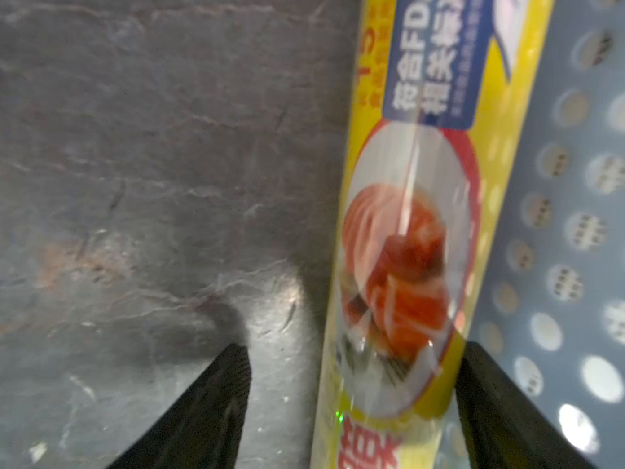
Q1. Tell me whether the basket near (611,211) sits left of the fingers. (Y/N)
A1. N

